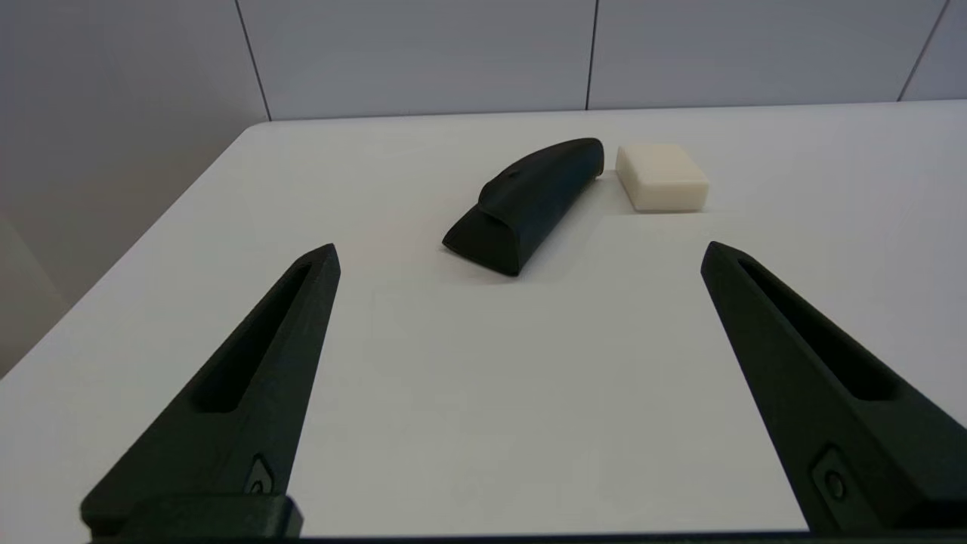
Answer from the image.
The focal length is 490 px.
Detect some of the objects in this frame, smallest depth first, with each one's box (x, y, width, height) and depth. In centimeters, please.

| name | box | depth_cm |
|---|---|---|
| black plastic object | [81, 245, 259, 294] | 6.7 |
| black plastic object | [702, 243, 265, 290] | 7.1 |
| black plastic object | [443, 138, 161, 138] | 34.7 |
| white rectangular block | [616, 144, 93, 68] | 40.6 |

